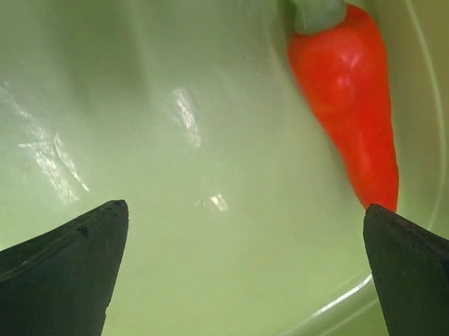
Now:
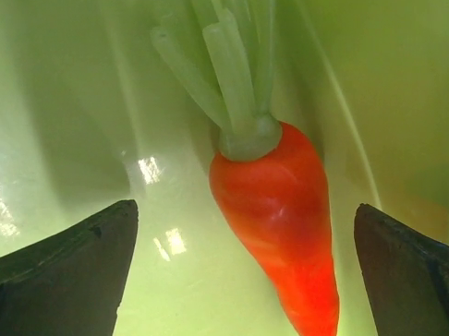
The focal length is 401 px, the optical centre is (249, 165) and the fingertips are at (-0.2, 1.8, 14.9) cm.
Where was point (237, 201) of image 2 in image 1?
[308, 71]
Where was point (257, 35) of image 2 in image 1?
out of view
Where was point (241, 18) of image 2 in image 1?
out of view
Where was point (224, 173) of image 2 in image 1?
[297, 45]
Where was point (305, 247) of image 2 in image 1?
[366, 111]
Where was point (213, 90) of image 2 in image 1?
out of view
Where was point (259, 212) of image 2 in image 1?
[327, 82]
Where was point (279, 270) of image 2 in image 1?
[343, 135]
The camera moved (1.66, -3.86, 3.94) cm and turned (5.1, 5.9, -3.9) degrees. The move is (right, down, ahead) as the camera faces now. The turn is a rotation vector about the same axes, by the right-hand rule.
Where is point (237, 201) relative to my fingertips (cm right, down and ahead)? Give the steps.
In image 1: (308, 71)
Lens distortion: small
With the camera's turn undone = (308, 71) rotated by (-5.1, -5.9, 3.9) degrees = (271, 111)
Disparity in y = 111 − 201 = -90 px
Pixels from centre = 111 − 165 = -54 px
Depth = (focal length × move down − pixels from centre × move ahead) / disparity = (401 × (-3.86) − (-54) × 3.94) / (-90) = (-1547.86 − (-212.76)) / (-90) = -1335.1 / (-90) = 14.8 cm
Right of the camera = (x − centre x) × depth / focal length = (237 − 249) × 14.8 / 401 = -0.4 cm
Down from the camera = (y − centre y) × depth / focal length = (201 − 165) × 14.8 / 401 = 1.3 cm
From the fingertips = (right, down, depth) − fingertips = (-0.4, 1.3, 14.8) − (-0.2, 1.8, 14.9) = (-0.2, -0.5, -0.1) cm
Between the fingers? yes
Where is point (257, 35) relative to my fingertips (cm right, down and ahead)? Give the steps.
In image 1: out of view, so can't triangulate
Estimated depth ≈ 13.8 cm
Right of the camera = (x − centre x) × depth / focal length = (257 − 249) × 13.8 / 401 = 0.3 cm
Down from the camera = (y − centre y) × depth / focal length = (35 − 165) × 13.8 / 401 = -4.5 cm
From the fingertips = (right, down, depth) − fingertips = (0.3, -4.5, 13.8) − (-0.2, 1.8, 14.9) = (0.5, -6.3, -1.1) cm
Between the fingers? no
